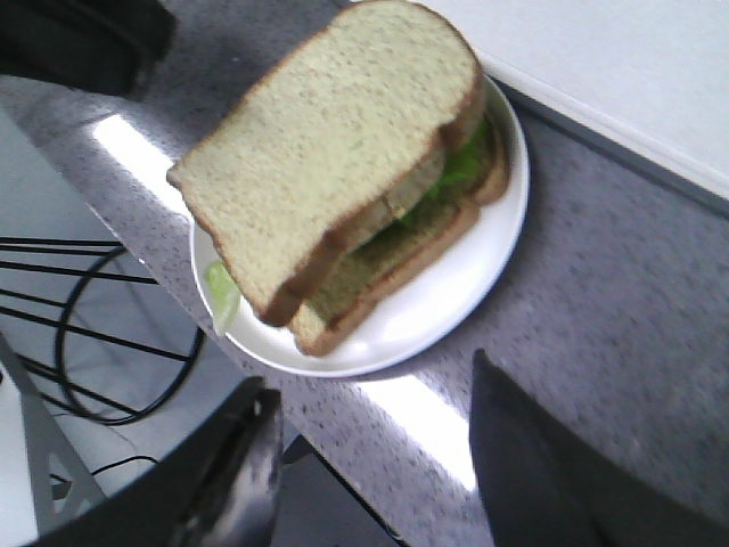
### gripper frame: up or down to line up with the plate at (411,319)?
Shift down.

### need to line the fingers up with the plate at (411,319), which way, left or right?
The plate at (411,319)? right.

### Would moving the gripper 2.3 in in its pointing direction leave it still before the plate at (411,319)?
yes

